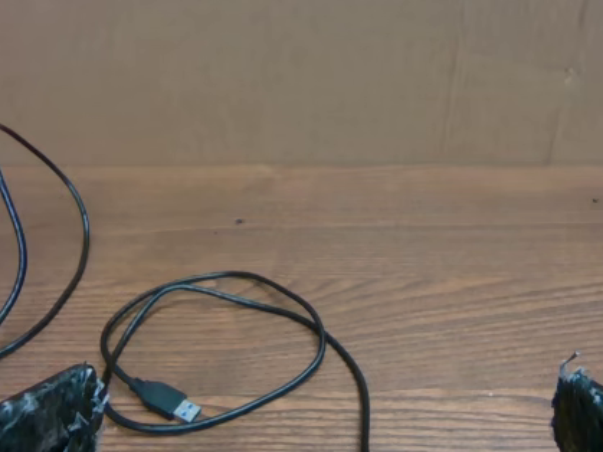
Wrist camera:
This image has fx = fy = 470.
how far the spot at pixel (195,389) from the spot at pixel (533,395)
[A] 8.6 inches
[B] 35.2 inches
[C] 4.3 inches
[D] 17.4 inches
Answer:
[A]
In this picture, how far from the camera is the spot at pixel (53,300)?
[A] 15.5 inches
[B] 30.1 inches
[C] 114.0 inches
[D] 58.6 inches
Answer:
[A]
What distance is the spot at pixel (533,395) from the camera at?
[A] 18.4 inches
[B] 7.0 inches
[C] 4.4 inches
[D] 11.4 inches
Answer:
[D]
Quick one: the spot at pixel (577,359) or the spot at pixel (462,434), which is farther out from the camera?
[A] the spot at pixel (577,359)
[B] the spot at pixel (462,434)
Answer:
[A]
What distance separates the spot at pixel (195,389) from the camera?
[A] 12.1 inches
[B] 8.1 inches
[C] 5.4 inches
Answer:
[A]
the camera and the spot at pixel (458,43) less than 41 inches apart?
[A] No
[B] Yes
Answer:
[B]
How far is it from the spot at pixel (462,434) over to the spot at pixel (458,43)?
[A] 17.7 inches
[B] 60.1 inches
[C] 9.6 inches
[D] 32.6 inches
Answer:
[A]
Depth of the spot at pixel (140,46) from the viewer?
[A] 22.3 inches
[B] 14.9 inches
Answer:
[A]
